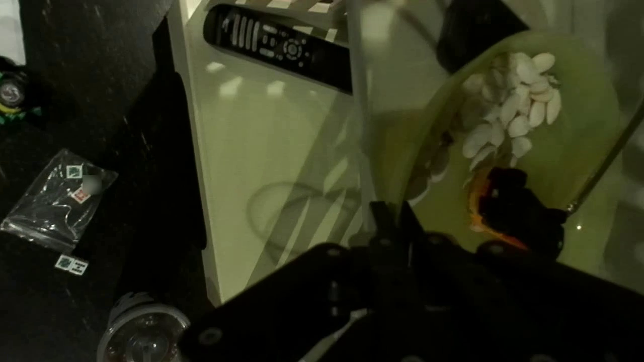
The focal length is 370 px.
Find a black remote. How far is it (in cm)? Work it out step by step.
Position in the image: (240, 31)
Edge pixels: (275, 65), (288, 27)
Size in the image = sqrt((288 - 275)^2 + (65 - 27)^2) = 40 px
Physical size: about 5.5 cm
Distance = focal length * physical size / size in the image = 370 * 5.5 / 40 = 50.9 cm
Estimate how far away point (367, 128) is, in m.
0.184
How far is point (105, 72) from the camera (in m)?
0.493
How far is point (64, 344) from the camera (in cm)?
48.8
